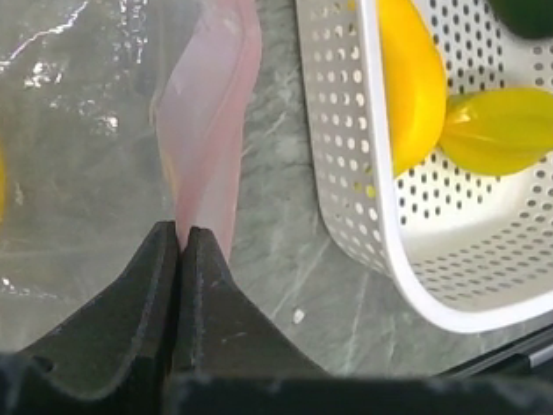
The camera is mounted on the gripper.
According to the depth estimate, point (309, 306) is 42.6 cm from the camera.
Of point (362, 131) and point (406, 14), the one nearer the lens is point (362, 131).
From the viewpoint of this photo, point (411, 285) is 34.5 cm away.
